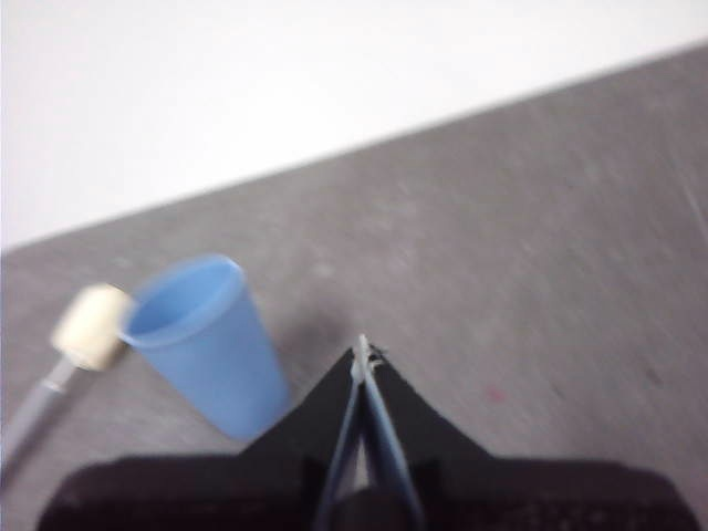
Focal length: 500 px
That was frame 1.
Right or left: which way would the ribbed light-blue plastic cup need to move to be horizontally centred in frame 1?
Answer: right
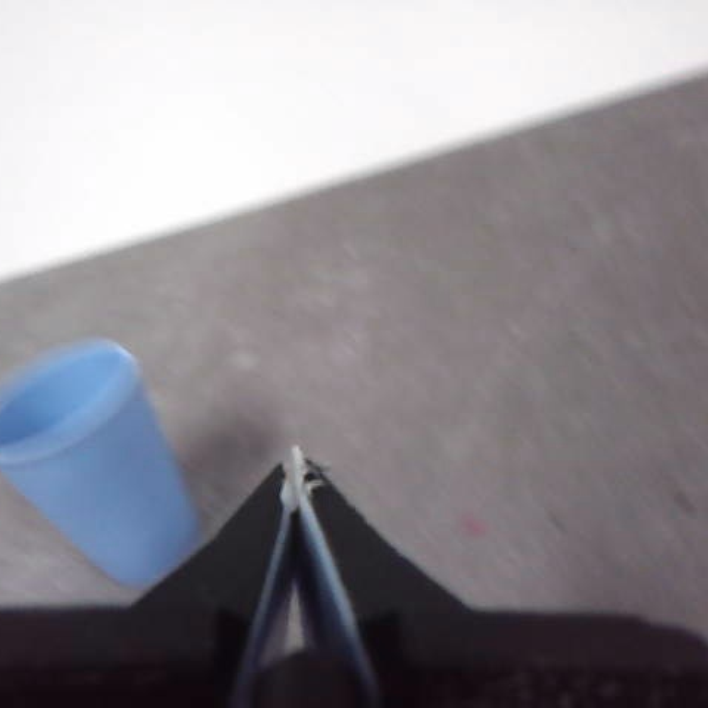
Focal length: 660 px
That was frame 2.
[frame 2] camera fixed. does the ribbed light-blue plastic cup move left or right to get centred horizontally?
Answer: right
